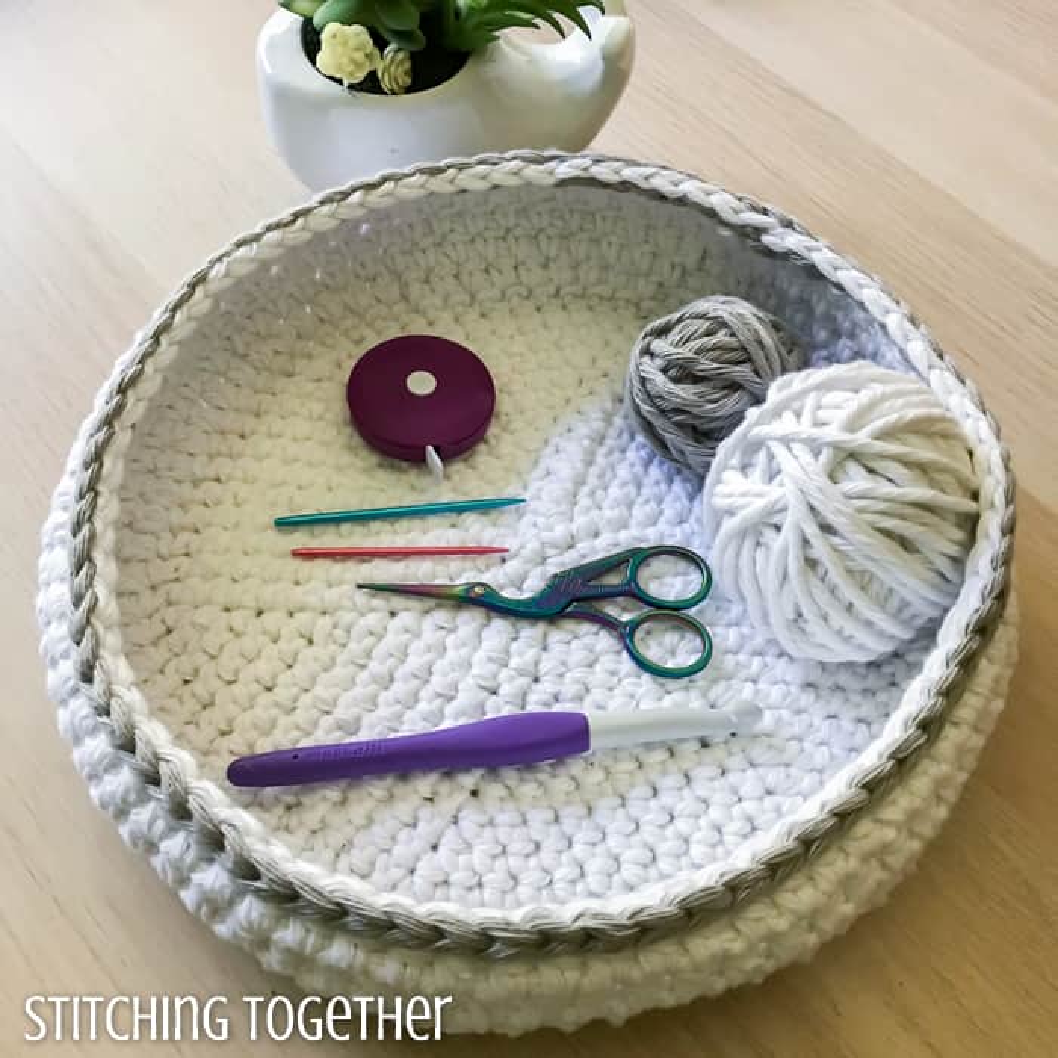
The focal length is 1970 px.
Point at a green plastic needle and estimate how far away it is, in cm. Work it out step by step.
Pixel: (392, 511)
Edges: (274, 523), (522, 502)
Apparent span = sqrt((522 - 274)**2 + (523 - 502)**2) = 249 px
Real span ~ 7.8 cm
Distance from the camera = focal length * real span / apparent span = 1970 * 7.8 / 249 = 61.7 cm
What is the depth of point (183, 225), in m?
0.692
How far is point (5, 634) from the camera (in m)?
0.606
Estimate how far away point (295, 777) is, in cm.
56.3
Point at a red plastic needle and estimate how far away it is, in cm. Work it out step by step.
Pixel: (392, 552)
Edges: (290, 552), (508, 549)
Apparent span = sqrt((508 - 290)**2 + (552 - 549)**2) = 218 px
Real span ~ 6.8 cm
Distance from the camera = focal length * real span / apparent span = 1970 * 6.8 / 218 = 61.4 cm
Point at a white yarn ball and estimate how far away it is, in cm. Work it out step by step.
Pixel: (842, 513)
Edges: (818, 658), (866, 365)
Apparent span = sqrt((866 - 818)**2 + (658 - 365)**2) = 297 px
Real span ~ 8.6 cm
Distance from the camera = focal length * real span / apparent span = 1970 * 8.6 / 297 = 57.0 cm
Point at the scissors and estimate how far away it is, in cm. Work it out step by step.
Pixel: (588, 590)
Edges: (361, 584), (703, 599)
Apparent span = sqrt((703 - 361)**2 + (599 - 584)**2) = 342 px
Real span ~ 10.5 cm
Distance from the camera = focal length * real span / apparent span = 1970 * 10.5 / 342 = 60.5 cm
